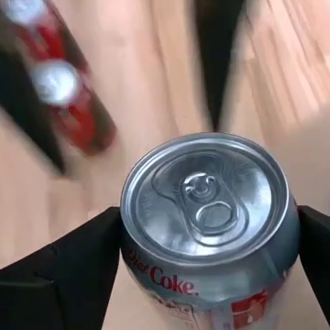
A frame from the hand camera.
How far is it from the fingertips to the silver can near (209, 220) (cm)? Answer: 2.1 centimetres
